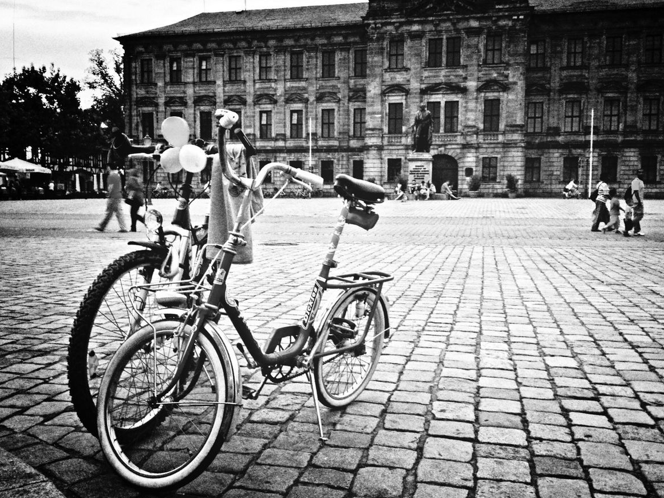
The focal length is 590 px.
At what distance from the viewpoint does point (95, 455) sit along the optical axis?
9.28 feet

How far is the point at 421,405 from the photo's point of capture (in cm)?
359

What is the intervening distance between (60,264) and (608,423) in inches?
337

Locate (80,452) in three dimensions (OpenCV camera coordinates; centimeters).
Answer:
(-123, 100, 286)

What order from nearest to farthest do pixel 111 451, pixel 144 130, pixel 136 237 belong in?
pixel 111 451, pixel 136 237, pixel 144 130

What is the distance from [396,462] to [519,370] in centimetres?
180

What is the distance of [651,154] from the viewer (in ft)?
157

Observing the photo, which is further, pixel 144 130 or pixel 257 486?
pixel 144 130

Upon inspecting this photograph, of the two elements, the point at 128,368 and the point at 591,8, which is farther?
the point at 591,8

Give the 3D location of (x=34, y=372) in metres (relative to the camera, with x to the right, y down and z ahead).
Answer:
(-2.06, 0.86, 4.04)

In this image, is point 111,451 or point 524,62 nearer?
point 111,451

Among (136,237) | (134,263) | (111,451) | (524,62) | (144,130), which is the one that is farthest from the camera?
(144,130)

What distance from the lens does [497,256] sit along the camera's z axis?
10891 mm

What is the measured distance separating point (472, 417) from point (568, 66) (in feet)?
170

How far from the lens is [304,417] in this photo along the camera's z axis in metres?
3.42

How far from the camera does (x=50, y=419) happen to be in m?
3.25

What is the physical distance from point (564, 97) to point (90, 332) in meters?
52.3

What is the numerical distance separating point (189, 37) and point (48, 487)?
56.6 m

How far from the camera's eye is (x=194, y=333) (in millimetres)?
2435

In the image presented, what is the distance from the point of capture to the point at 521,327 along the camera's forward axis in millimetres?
5576

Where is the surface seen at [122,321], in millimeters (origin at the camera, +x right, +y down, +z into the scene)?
(-1131, 394, 3152)

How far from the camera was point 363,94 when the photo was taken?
51.8 m

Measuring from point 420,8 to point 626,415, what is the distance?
1948 inches
